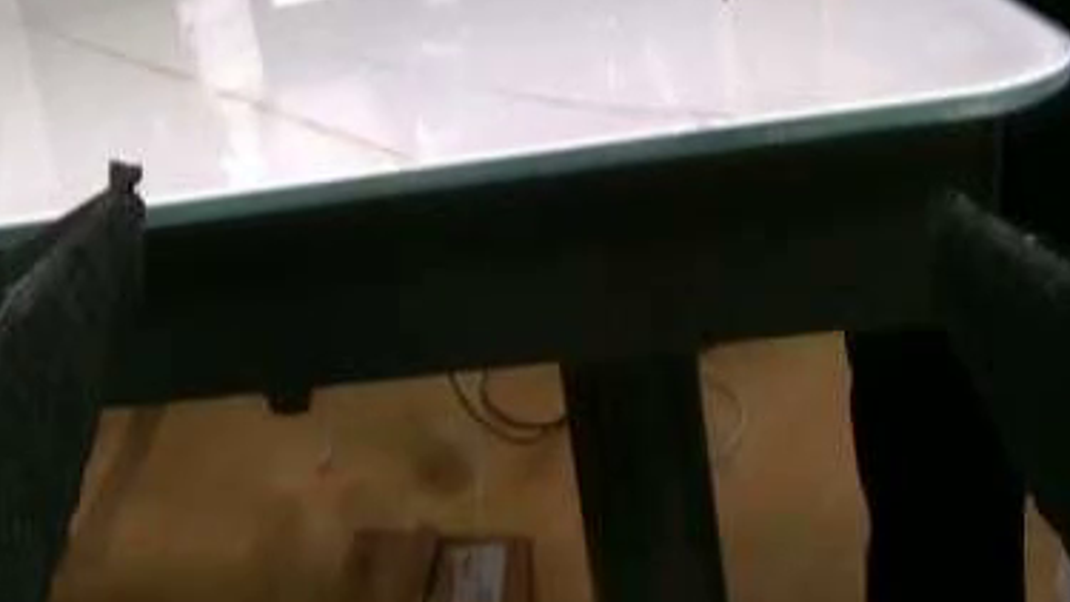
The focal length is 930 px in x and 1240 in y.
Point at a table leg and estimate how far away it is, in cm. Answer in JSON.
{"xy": [637, 409], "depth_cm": 26.7}
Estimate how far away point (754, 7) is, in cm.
25.1
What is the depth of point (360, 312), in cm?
21.6
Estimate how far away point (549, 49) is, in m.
0.248
